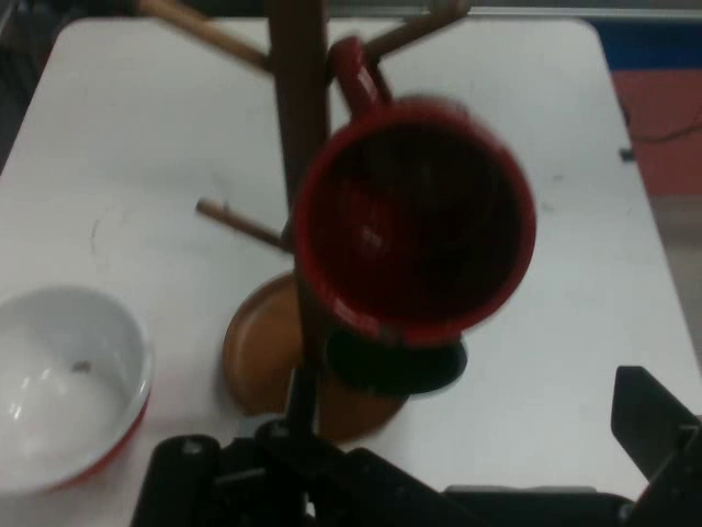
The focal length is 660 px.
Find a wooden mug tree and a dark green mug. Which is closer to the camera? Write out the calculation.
Wooden mug tree: pixel (298, 132), depth ≈ 30.3 cm
Dark green mug: pixel (396, 365), depth ≈ 42.7 cm
Depths: 30.3 < 42.7
Closer to the camera: wooden mug tree
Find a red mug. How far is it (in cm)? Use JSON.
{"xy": [414, 220], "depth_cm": 36.3}
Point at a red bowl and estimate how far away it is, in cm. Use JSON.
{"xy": [65, 385], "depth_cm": 50.1}
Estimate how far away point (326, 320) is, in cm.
42.8
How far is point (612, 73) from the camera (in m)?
1.107
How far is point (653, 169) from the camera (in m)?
1.331
